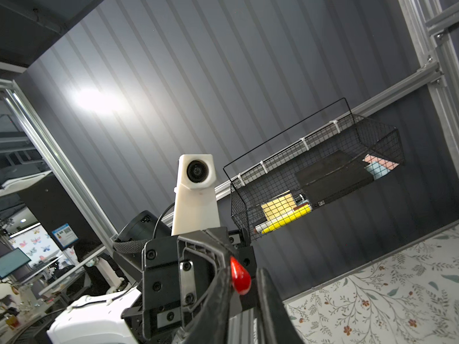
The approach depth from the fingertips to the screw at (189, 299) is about 2 centimetres.
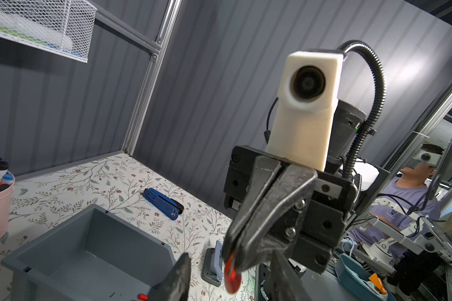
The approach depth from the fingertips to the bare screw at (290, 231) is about 3 centimetres.
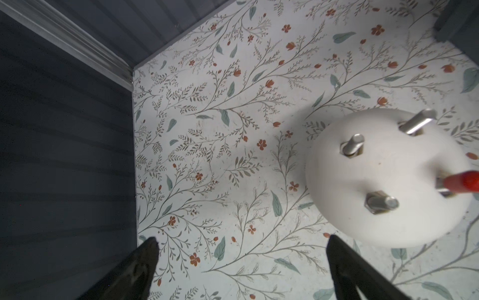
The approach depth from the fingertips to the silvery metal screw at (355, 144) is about 4 centimetres.
